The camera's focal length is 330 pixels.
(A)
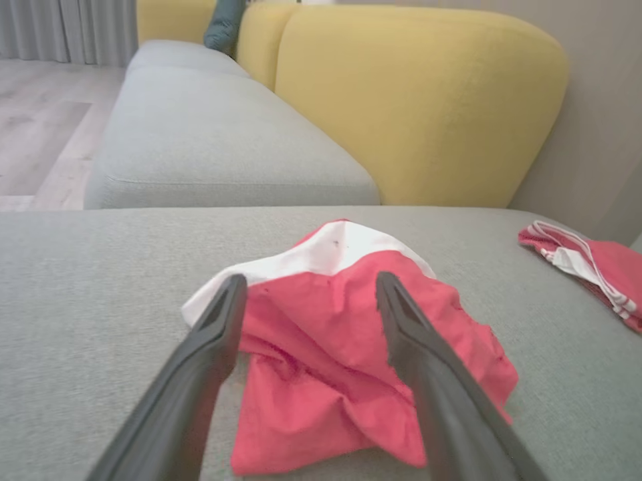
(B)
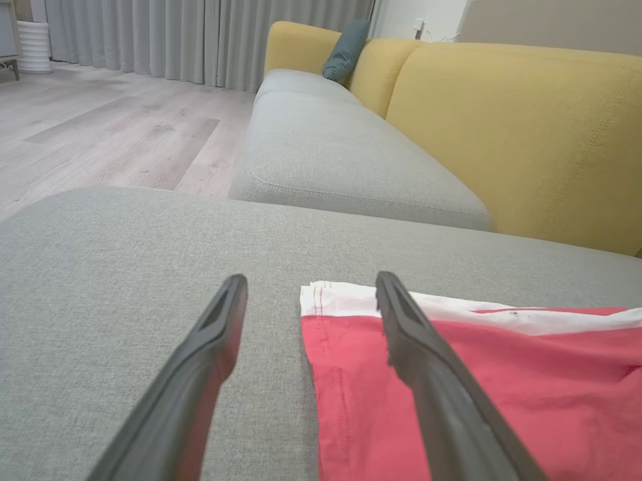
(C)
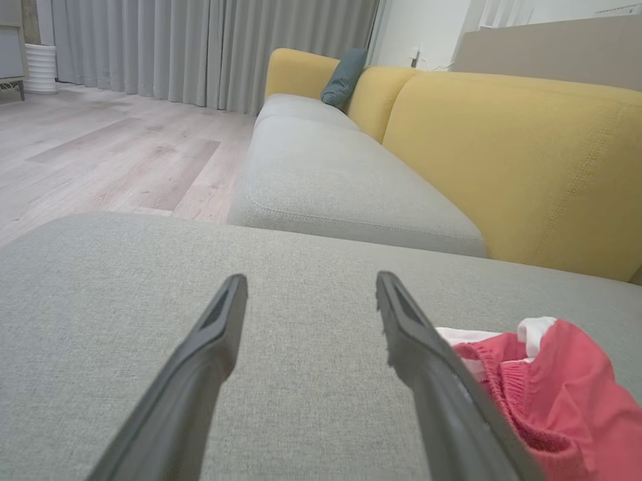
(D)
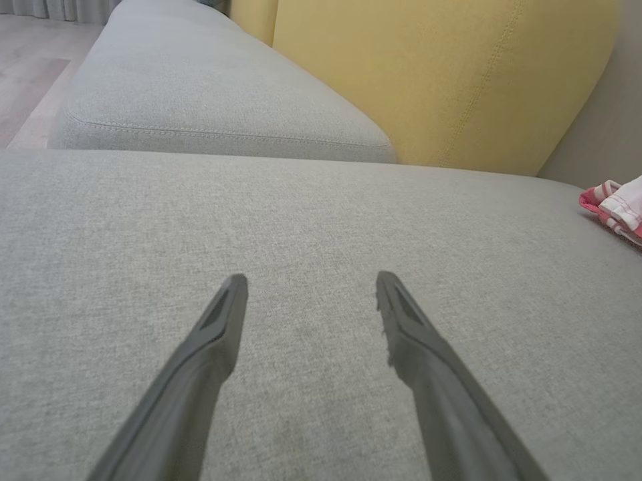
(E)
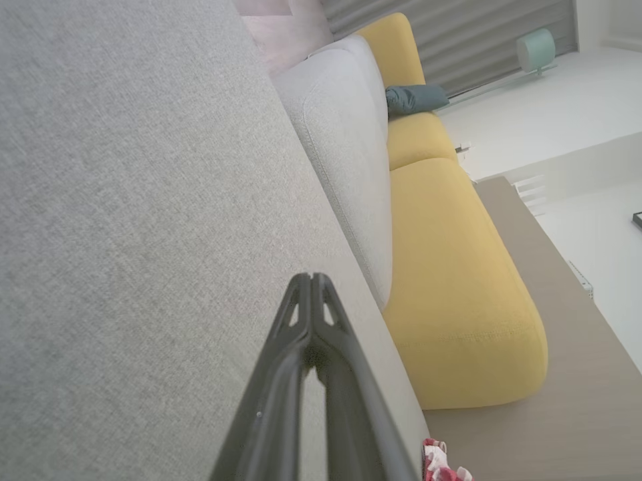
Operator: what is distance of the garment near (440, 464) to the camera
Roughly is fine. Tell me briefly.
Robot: Roughly 50cm.
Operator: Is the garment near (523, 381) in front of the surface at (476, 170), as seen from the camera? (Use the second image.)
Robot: yes
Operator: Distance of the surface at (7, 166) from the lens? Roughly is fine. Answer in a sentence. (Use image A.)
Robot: I'd say 111cm.
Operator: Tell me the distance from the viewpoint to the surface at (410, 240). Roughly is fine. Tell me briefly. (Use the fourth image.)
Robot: 24cm.
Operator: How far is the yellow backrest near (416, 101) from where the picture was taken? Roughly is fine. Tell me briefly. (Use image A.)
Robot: About 67cm.
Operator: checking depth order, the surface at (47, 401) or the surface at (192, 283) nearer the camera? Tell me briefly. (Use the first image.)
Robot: The surface at (47, 401), it seems.
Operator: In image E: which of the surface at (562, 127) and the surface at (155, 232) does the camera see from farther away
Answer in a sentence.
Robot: That's the surface at (562, 127).
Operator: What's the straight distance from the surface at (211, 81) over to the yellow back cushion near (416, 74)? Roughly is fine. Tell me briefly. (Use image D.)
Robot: Straight line: 38cm.
